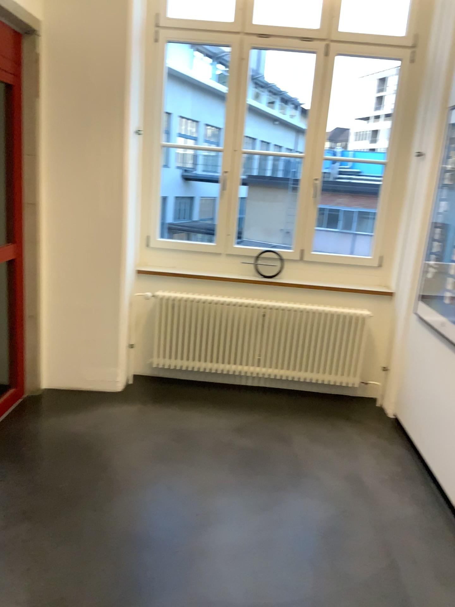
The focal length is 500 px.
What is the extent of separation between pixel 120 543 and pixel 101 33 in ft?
9.67

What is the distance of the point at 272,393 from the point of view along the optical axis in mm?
3965

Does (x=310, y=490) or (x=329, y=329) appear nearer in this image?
(x=310, y=490)

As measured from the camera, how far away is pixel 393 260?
3807 millimetres

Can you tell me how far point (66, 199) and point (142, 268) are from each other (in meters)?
0.82

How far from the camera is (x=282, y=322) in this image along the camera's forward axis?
3.82 meters

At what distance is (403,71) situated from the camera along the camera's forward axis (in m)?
3.72

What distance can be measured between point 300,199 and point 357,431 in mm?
1758

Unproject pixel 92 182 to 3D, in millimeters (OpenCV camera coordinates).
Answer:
(-912, -776, 3430)

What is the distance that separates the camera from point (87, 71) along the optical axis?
3.27m

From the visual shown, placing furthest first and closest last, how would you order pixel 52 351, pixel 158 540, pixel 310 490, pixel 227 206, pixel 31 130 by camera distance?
pixel 227 206 > pixel 52 351 > pixel 31 130 > pixel 310 490 > pixel 158 540

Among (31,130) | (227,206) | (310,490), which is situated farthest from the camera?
(227,206)

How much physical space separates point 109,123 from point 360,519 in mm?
2802

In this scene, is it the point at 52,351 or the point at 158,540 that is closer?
the point at 158,540

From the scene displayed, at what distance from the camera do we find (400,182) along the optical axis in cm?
383

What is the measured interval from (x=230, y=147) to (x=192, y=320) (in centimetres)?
136

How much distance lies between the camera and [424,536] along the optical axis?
2.44 m

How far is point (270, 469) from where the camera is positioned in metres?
2.92

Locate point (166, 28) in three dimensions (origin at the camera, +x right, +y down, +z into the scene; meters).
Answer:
(-0.43, -1.92, 3.61)

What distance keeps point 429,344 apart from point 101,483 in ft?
6.78

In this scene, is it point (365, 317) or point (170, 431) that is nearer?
point (170, 431)

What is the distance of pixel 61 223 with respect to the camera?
137 inches

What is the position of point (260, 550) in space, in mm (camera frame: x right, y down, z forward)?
(152, 1131, 2256)
